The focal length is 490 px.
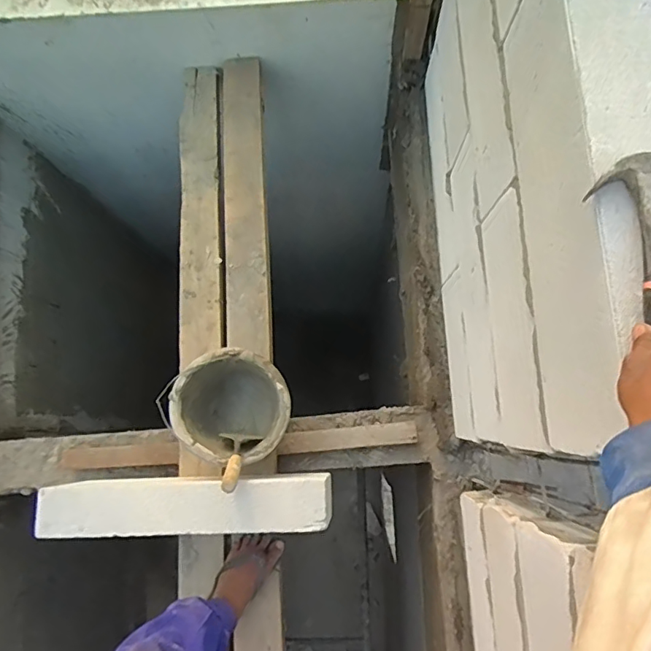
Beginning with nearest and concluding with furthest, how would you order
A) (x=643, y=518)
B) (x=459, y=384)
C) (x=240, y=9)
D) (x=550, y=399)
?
(x=643, y=518)
(x=550, y=399)
(x=459, y=384)
(x=240, y=9)

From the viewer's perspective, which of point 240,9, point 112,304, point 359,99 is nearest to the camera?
point 240,9

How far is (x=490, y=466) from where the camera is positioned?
3.964ft

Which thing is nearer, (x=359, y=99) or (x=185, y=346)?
(x=185, y=346)

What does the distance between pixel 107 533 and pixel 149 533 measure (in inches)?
3.26

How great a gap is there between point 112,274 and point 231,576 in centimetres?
138.2

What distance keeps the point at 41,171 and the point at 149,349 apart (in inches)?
31.41

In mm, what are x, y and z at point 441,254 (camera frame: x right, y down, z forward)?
(296, -181, 1260)

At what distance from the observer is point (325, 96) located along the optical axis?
1.65 m

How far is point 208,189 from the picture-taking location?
1350 mm

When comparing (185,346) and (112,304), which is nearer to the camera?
(185,346)

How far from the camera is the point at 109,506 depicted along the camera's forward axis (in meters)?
0.99

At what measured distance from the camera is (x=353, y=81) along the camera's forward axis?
1643 mm

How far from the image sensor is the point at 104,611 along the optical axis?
1.93 meters

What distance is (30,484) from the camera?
1.28 metres

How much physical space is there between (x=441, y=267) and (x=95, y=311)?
1375 mm

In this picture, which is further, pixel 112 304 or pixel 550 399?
pixel 112 304

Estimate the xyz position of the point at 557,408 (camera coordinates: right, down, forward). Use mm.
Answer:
(296, 106, 632)

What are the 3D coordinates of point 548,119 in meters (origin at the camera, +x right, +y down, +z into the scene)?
(0.276, -0.255, 0.613)

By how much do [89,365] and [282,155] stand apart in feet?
3.56

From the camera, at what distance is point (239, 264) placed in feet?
4.25

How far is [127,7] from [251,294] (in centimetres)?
81.9

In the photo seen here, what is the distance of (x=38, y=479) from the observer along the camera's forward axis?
127.2 cm
